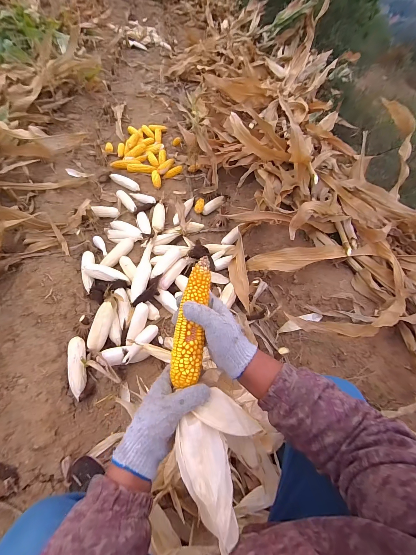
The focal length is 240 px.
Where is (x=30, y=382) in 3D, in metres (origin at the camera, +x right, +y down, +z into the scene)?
(-0.577, 0.341, 0.782)

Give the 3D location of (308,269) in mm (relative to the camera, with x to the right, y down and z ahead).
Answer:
(466, -37, 1113)

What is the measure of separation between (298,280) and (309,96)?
6.821ft

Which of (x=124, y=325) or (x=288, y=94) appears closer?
(x=124, y=325)

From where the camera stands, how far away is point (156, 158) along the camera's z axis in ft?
5.24

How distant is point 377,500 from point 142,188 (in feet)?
5.16

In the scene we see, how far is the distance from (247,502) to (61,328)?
79.9 centimetres

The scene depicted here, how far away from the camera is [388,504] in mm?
222

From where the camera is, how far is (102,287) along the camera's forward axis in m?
1.04

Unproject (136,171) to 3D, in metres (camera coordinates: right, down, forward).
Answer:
(-0.461, -0.684, 1.554)

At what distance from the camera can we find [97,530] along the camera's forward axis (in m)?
0.26

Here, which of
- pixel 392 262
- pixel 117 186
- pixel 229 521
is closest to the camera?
pixel 229 521

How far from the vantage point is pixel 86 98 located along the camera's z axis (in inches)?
77.67

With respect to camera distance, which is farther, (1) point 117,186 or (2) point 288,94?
(2) point 288,94

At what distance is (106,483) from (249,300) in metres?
0.75

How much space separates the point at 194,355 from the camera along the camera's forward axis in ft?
1.24

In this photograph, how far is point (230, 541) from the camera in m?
0.27

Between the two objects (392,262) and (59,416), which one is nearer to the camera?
(59,416)

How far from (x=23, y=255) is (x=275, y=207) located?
1.13 m

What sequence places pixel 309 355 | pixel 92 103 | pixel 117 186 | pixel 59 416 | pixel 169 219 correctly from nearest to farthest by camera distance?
1. pixel 59 416
2. pixel 309 355
3. pixel 169 219
4. pixel 117 186
5. pixel 92 103

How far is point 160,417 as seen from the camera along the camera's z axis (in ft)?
1.08

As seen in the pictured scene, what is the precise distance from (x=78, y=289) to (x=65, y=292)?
46 millimetres

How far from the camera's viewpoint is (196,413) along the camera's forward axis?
0.35 m
